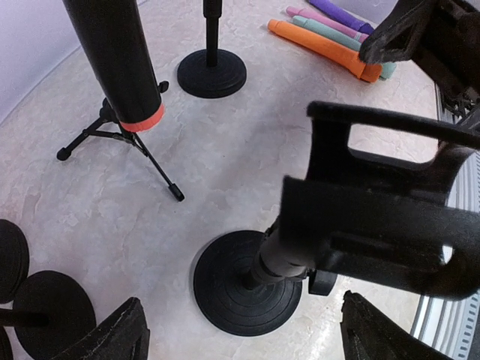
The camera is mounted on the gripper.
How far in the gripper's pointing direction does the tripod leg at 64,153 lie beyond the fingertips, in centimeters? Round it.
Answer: About 22 centimeters, forward only.
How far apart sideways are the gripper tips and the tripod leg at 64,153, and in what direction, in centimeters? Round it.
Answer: Estimate: 24 centimeters to the left.
